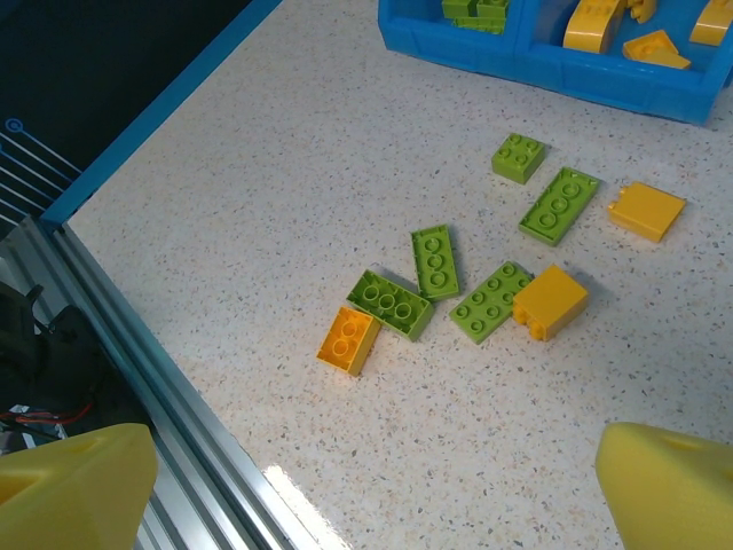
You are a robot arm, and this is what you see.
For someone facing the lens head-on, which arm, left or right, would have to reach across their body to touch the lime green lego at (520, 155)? Right.
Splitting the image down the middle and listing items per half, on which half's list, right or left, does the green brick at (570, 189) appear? Right.
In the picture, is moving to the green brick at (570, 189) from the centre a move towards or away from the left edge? Away from.
